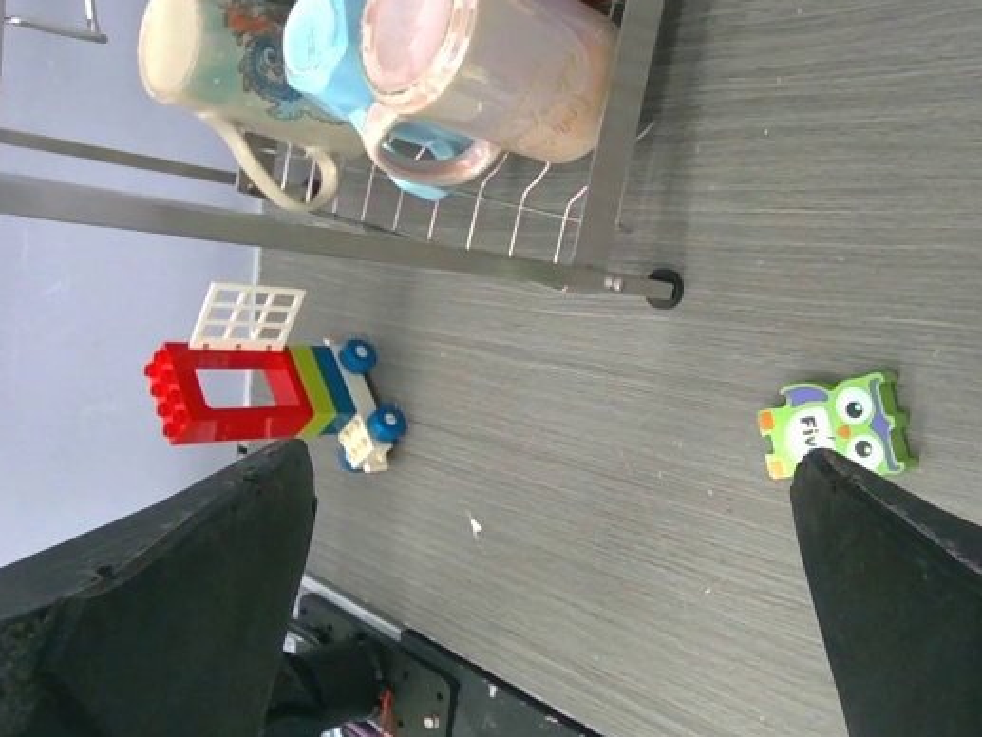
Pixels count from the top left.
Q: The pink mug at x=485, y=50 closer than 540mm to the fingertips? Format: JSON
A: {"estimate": true}
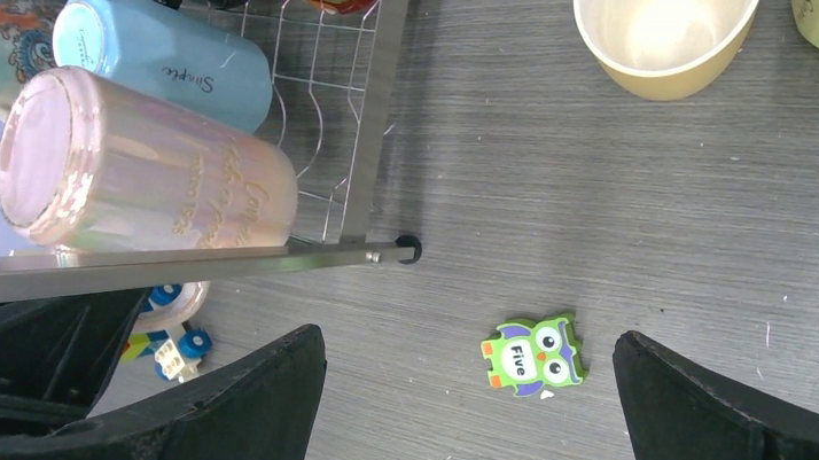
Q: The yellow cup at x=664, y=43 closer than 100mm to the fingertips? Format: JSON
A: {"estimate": false}
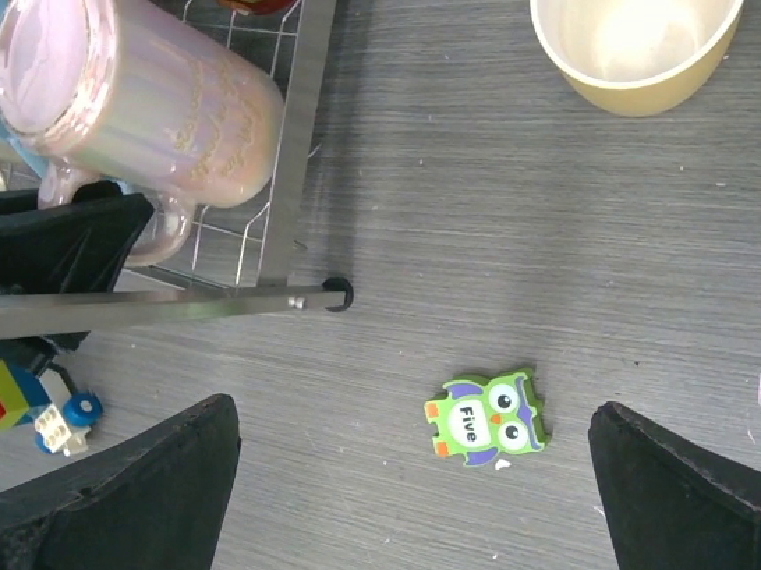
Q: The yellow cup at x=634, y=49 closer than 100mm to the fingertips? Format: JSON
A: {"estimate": false}
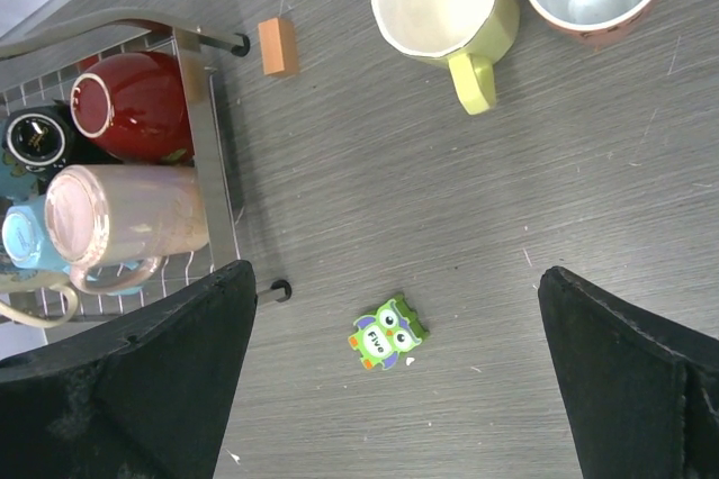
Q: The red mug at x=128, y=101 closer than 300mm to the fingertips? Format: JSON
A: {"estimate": false}
